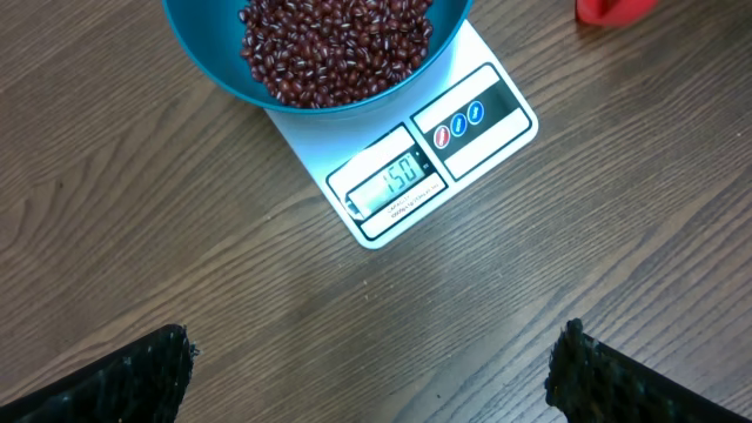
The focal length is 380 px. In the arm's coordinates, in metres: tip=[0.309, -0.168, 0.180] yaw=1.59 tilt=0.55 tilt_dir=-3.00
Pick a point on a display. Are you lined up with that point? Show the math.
Display: pixel (397, 178)
Where the gripper would land: (394, 280)
Gap right in the picture ≈ 0.001 m
Gap up in the picture ≈ 0.072 m
Picture right, in the arm's axes = (cos(yaw), sin(yaw)) = (cos(1.59), sin(1.59)) = (-0.019, 1.000)
Picture up, in the arm's axes = (-sin(yaw), cos(yaw)) = (-1.000, -0.019)
Move = gap right × picture right + gap up × picture up = 0.001 × (-0.019, 1.000) + 0.072 × (-1.000, -0.019) = (-0.072, 0.000) m
New position = tip + move = (0.309, -0.168) + (-0.072, 0.000) = (0.237, -0.168) m
Length of the move = √((-0.072)² + 0.000²) = 0.072 m
Lined up (within 0.02 m)? 0.072 ≥ 0.02, so no
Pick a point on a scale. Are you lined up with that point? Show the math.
Scale: pixel (471, 129)
Where the gripper would land: (394, 280)
Gap right in the picture ≈ 0.053 m
Gap up in the picture ≈ 0.106 m
Picture right, in the arm's axes = (cos(yaw), sin(yaw)) = (cos(1.59), sin(1.59)) = (-0.019, 1.000)
Picture up, in the arm's axes = (-sin(yaw), cos(yaw)) = (-1.000, -0.019)
Move = gap right × picture right + gap up × picture up = 0.053 × (-0.019, 1.000) + 0.106 × (-1.000, -0.019) = (-0.107, 0.051) m
New position = tip + move = (0.309, -0.168) + (-0.107, 0.051) = (0.202, -0.117) m
Length of the move = √((-0.107)² + 0.051²) = 0.119 m
Lined up (within 0.02 m)? 0.119 ≥ 0.02, so no
